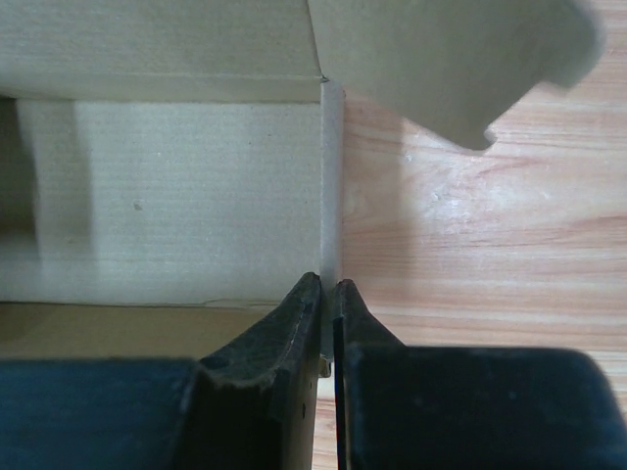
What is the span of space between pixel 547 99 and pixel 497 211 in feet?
0.153

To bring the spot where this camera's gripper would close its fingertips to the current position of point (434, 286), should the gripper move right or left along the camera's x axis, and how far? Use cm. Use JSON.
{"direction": "right", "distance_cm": 4.8}

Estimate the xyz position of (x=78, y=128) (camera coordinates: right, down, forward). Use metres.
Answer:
(-0.101, -0.046, 0.189)

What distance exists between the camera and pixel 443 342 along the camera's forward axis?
0.187 metres

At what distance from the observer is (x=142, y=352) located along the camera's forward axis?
16.8 cm

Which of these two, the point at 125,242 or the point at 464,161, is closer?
the point at 464,161

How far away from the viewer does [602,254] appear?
0.163 metres

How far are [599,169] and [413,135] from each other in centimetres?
7.4

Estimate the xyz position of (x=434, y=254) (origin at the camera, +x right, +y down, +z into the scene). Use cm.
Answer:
(5.2, 0.8, 17.8)

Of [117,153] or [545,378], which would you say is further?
[117,153]

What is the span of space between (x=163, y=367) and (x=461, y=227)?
0.158 metres

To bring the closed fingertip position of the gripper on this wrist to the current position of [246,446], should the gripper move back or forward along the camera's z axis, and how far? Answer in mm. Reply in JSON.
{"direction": "back", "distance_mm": 99}

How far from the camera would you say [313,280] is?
13.7cm

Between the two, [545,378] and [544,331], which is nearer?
[545,378]

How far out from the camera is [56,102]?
0.618 feet

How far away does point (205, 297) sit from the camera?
0.195 metres

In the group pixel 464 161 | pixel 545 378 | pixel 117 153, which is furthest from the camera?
pixel 117 153

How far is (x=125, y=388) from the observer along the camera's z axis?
1.29 inches

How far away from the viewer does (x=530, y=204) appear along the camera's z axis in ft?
0.539

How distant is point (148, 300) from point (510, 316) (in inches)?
6.45

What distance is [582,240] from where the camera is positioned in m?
0.163

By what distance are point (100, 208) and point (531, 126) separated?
0.612 ft

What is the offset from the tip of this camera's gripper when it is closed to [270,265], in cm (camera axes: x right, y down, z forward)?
(-2.4, -0.4, 3.8)

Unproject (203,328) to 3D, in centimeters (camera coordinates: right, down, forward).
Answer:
(-4.6, 3.9, 18.1)

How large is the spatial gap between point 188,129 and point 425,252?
113 mm

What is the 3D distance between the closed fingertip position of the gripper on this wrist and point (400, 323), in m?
0.057

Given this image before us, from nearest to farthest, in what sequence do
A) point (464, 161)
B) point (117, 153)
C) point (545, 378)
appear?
1. point (545, 378)
2. point (464, 161)
3. point (117, 153)
